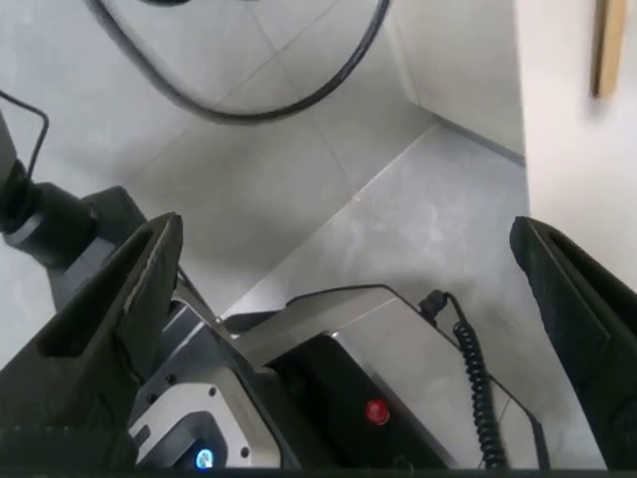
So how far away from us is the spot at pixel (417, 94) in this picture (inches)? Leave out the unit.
37.9

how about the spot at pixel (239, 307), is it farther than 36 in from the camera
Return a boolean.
true

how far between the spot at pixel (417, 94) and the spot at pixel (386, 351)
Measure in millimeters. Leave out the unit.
611

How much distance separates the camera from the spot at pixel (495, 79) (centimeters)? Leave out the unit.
73.3

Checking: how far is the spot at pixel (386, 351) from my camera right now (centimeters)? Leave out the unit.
59.6

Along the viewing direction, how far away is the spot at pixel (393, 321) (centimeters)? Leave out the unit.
61.3

